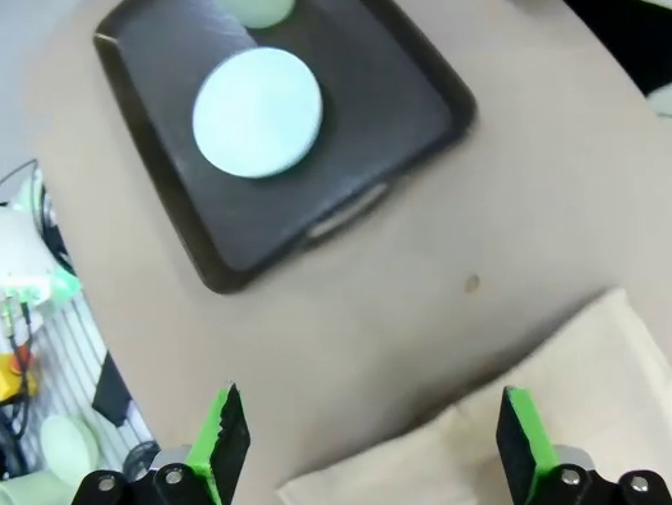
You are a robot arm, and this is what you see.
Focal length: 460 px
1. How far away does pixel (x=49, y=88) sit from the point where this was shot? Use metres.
I'd say 0.523 m.
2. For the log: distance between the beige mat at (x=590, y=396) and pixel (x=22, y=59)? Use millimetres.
~2472 mm
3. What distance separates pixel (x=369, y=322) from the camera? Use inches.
The depth is 15.5 in.
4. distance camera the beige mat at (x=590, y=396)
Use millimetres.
I'd estimate 328 mm.
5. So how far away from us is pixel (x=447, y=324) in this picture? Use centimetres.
Looks like 37.8 cm.
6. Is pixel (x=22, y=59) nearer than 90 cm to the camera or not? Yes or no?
No.
